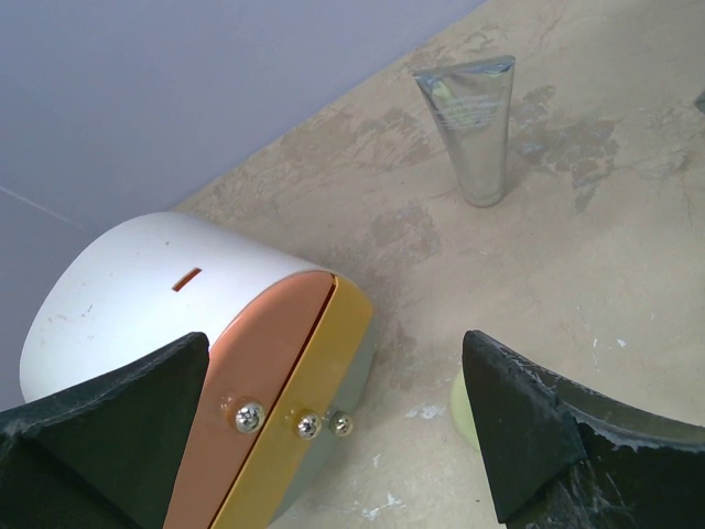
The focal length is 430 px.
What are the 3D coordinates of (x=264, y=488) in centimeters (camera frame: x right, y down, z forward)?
(-7.1, 16.7, 32.2)

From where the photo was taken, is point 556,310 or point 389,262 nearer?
point 556,310

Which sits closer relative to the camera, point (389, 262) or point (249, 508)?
point (249, 508)

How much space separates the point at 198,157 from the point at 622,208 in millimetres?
550

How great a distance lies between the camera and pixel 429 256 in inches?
19.48

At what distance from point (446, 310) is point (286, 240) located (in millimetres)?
233

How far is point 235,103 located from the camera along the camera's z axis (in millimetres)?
579

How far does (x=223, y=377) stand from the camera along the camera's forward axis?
0.845 ft

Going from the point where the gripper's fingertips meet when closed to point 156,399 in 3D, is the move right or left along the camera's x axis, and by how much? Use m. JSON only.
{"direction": "left", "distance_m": 0.043}

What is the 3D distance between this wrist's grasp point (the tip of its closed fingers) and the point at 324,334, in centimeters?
18.3

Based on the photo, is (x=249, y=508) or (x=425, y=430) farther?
(x=425, y=430)

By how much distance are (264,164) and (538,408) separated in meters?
0.602

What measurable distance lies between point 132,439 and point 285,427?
9.49 inches

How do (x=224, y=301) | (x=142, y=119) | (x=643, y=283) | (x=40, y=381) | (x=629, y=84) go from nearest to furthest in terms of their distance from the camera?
(x=224, y=301), (x=40, y=381), (x=643, y=283), (x=629, y=84), (x=142, y=119)

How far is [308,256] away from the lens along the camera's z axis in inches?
21.70

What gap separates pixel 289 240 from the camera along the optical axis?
571 mm

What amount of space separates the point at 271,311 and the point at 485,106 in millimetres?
241

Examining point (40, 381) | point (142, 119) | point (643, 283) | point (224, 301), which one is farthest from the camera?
point (142, 119)

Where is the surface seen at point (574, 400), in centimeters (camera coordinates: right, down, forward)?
(4.3, 2.6, 8.5)

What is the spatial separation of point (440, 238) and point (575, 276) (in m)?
0.148

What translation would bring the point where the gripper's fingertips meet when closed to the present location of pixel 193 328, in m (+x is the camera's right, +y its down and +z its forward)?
(-0.092, 0.012, 0.112)

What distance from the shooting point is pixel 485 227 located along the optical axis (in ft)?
1.584

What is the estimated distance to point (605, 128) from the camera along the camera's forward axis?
1.554ft

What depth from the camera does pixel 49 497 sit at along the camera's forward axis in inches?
2.78

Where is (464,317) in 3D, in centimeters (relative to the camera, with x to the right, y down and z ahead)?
(11.3, 5.3, 45.6)

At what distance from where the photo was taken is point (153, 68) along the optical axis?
1.651 ft

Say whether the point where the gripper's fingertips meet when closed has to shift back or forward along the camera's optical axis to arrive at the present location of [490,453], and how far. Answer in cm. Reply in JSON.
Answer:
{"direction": "back", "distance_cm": 3.0}
